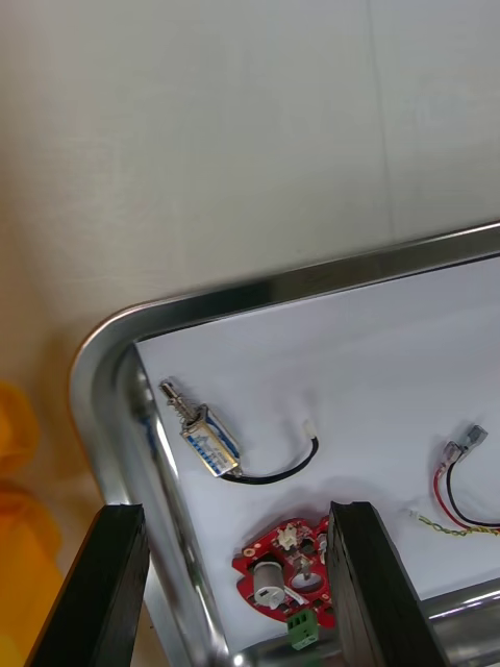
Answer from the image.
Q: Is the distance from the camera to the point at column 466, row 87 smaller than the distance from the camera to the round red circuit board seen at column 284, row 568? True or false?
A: True
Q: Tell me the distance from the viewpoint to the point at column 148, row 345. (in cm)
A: Somewhere near 18.3 centimetres.
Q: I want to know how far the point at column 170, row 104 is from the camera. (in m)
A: 0.161 metres, roughly.
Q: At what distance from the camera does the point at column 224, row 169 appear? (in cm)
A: About 17.0 centimetres from the camera.
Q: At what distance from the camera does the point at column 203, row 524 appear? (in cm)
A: Close to 21.7 centimetres.
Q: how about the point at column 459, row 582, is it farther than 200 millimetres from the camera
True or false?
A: True
